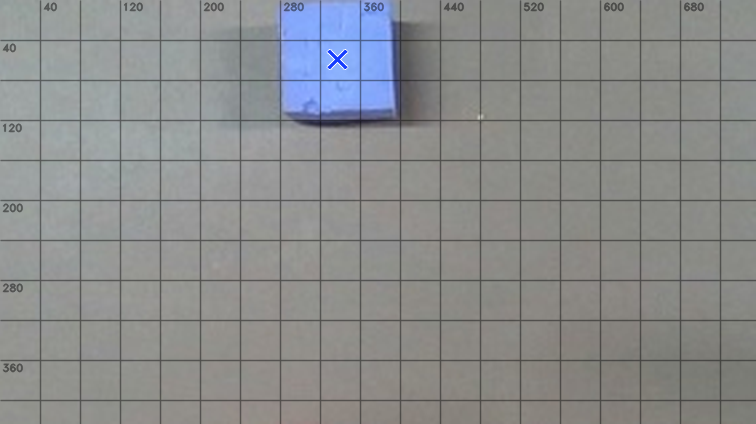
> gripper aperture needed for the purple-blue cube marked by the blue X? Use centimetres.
roughly 6.4 cm
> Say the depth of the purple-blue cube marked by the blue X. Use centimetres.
Its depth is about 56.3 cm.
